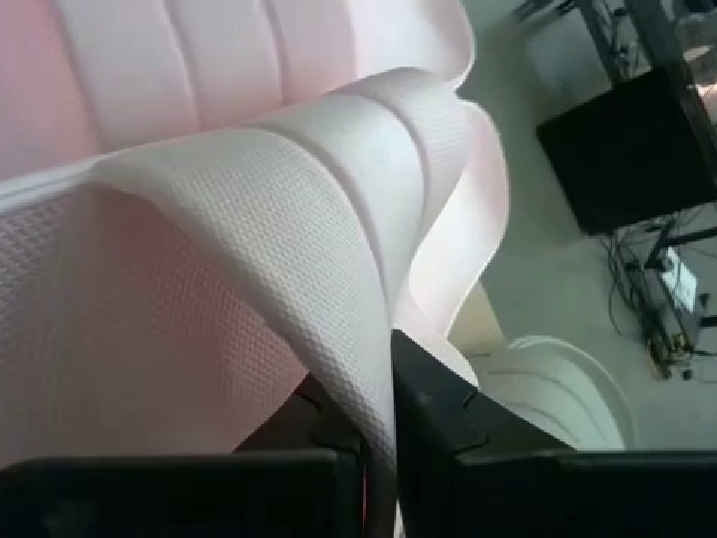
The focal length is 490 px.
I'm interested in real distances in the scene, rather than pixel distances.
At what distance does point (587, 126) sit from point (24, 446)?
2653mm

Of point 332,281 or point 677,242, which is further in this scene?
point 677,242

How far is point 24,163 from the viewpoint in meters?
0.140

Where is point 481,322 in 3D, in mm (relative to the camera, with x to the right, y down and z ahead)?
(62, 27, 251)

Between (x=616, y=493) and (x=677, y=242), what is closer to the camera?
(x=616, y=493)

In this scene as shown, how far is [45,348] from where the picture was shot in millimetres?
93

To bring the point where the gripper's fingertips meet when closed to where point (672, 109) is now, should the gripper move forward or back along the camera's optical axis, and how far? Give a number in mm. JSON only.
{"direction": "forward", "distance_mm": 2012}

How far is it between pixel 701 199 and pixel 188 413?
8.561ft

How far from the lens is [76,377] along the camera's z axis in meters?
0.099

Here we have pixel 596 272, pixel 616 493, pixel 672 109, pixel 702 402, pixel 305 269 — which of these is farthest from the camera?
pixel 702 402

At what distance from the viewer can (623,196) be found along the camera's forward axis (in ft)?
7.854

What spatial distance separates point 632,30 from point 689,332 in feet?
5.707

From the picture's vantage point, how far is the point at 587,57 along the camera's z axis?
127.48 inches

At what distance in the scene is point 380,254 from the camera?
9.5 centimetres

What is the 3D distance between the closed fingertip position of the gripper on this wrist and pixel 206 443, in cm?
4.8

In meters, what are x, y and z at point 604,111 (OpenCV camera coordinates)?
(1.139, -0.733, 2.297)

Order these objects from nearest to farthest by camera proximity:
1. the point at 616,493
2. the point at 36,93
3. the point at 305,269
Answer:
1. the point at 616,493
2. the point at 305,269
3. the point at 36,93

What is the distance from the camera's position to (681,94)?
2124mm

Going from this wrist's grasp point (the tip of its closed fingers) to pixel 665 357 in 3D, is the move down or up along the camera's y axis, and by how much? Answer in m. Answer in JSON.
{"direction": "down", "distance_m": 0.487}

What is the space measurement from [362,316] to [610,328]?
2.844 m

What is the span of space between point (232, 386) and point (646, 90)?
2544mm

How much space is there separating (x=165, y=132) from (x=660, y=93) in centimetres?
249.1

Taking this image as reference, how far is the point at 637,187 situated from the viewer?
7.669 ft

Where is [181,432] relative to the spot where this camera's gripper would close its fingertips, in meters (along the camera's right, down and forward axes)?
(-0.047, 0.021, 0.004)

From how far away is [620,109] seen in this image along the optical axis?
2.252 metres

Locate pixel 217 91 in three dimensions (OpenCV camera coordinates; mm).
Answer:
(-53, -66, 178)
